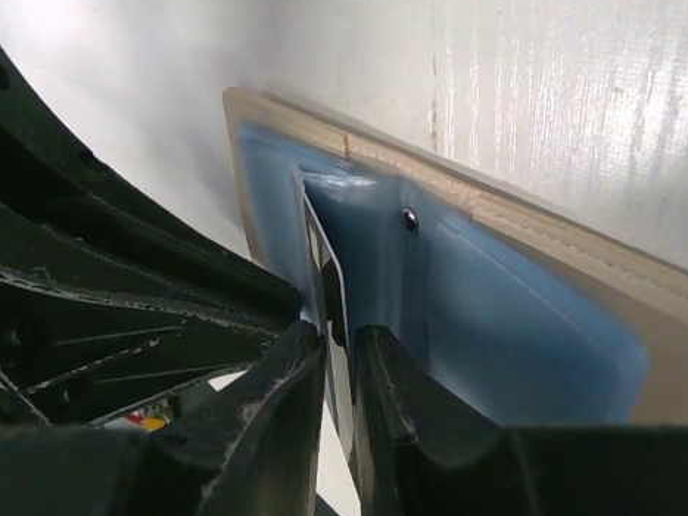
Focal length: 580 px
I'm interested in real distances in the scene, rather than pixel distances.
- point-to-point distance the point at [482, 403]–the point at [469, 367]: 1.0 centimeters
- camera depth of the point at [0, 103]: 15.3 centimeters
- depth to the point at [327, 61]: 15.4 centimeters
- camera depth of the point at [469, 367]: 14.2 centimeters
